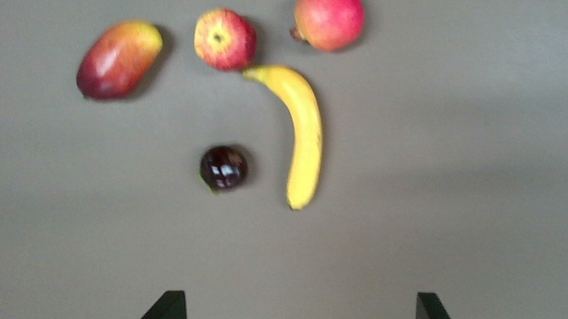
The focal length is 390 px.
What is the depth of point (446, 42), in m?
0.486
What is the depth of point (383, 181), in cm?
52.4
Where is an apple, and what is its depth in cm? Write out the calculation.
Location: (224, 37)
Endpoints: (194, 40), (256, 40)
Size in pixels = 256 − 194 = 62 px
True size ≈ 6.9 cm
Depth = focal length × true size / size in pixels = 390 × 6.9 / 62 = 43.4 cm
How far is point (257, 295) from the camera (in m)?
0.566
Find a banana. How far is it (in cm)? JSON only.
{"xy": [298, 132], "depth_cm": 48.2}
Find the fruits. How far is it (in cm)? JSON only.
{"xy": [303, 171], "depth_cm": 49.4}
